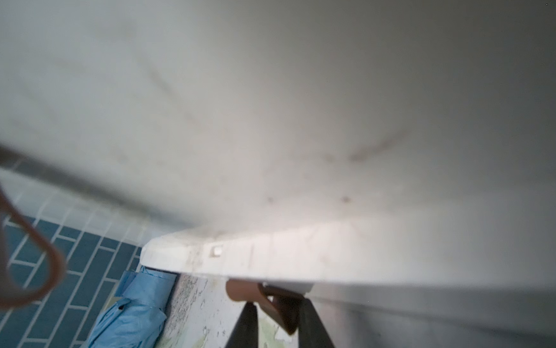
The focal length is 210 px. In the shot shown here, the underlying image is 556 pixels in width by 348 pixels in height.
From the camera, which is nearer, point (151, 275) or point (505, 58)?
point (505, 58)

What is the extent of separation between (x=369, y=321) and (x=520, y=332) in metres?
0.046

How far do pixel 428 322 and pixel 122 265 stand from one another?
0.681 metres

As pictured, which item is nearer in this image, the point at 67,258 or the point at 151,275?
the point at 151,275

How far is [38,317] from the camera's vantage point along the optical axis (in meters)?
0.428

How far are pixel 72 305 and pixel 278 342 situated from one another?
60.9 cm

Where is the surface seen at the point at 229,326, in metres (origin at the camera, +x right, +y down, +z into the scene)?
(-0.040, 0.114, 0.167)

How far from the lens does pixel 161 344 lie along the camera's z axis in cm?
24.1

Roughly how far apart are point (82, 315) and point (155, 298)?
0.407 meters

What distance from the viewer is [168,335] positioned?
238 millimetres

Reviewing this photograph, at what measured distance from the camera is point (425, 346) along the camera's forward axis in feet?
0.251

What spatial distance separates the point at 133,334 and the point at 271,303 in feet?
0.852

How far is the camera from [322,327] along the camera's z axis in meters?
0.073

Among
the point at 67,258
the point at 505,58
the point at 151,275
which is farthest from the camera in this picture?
the point at 67,258

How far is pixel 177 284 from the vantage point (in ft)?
0.916

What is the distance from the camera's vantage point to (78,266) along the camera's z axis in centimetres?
48.7

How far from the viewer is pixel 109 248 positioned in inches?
21.03

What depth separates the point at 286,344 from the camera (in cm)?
12.3

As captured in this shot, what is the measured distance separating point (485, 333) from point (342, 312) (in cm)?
5.1

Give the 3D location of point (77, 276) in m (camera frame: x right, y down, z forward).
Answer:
(-0.474, 0.225, 0.481)

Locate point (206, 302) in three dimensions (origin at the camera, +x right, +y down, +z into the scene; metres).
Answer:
(-0.072, 0.120, 0.208)

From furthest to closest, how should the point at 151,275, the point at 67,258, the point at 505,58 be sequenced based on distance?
the point at 67,258
the point at 151,275
the point at 505,58
